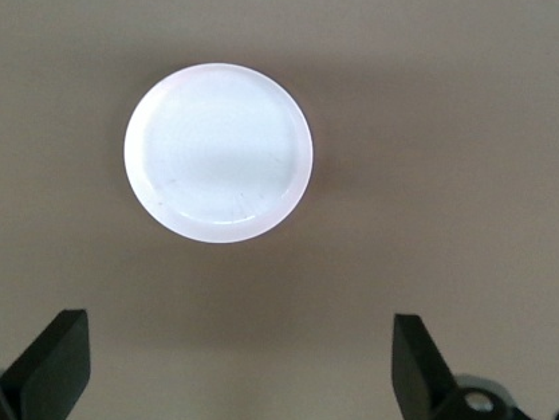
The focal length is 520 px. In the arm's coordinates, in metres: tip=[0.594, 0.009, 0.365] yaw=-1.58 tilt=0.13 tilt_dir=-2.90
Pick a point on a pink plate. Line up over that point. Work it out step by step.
Pink plate: pixel (219, 150)
Spot straight below the gripper: (252, 112)
Gap right in the image: about -0.036 m
Gap up in the image: about -0.039 m
Image right, in the arm's axes = (cos(yaw), sin(yaw)) = (cos(-1.58), sin(-1.58)) = (-0.009, -1.000)
Image up, in the arm's axes = (-sin(yaw), cos(yaw)) = (1.000, -0.009)
Move = gap right * image right + gap up * image up = -0.036 * (-0.009, -1.000) + (-0.039) * (1.000, -0.009) = (-0.039, 0.036) m
New position = tip + move = (0.594, 0.009) + (-0.039, 0.036) = (0.555, 0.045) m
Distance to move = sqrt((-0.039)^2 + 0.036^2) = 0.053 m
Lined up before the move (within 0.02 m)? 0.053 >= 0.02, so no
